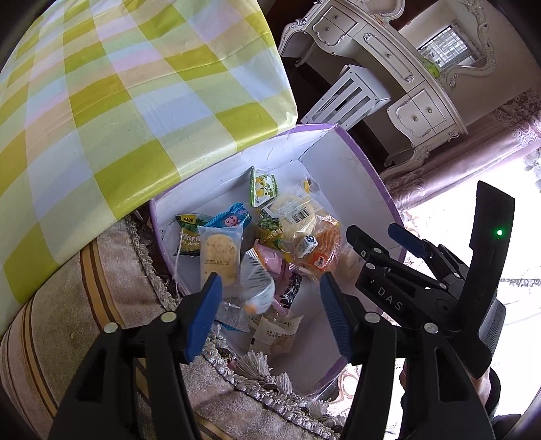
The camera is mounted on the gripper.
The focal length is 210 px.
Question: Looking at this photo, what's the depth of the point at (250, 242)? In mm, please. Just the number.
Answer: 258

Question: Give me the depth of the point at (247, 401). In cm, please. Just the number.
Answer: 8.0

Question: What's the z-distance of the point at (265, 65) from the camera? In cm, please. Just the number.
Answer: 18.4

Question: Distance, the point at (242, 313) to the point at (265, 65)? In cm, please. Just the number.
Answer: 28.5

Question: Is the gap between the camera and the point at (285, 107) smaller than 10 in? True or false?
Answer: True

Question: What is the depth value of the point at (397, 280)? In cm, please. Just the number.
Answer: 11.7

